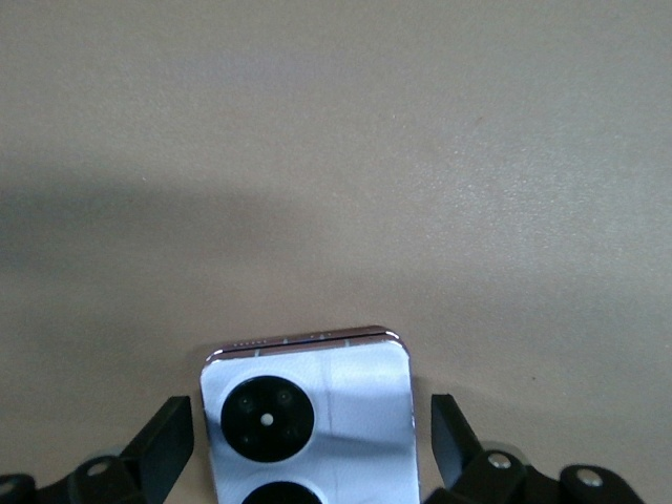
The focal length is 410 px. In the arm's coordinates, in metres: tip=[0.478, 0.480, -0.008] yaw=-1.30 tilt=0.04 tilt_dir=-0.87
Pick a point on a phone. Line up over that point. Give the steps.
Phone: at (312, 420)
Spot straight below the gripper: (311, 401)
Error right in the image ≈ 0.000 m
Error up in the image ≈ 0.004 m
Image right, in the arm's axes = (cos(yaw), sin(yaw)) = (cos(-1.30), sin(-1.30)) = (0.267, -0.964)
Image up, in the arm's axes = (-sin(yaw), cos(yaw)) = (0.964, 0.267)
Move = error right × image right + error up × image up = 0.000 × (0.267, -0.964) + 0.004 × (0.964, 0.267) = (0.004, 0.001) m
New position = tip + move = (0.478, 0.480) + (0.004, 0.001) = (0.482, 0.481) m
Length of the move = √(0.004² + 0.001²) = 0.004 m
Lined up before the move (within 0.02 m)? 0.004 < 0.02, so yes
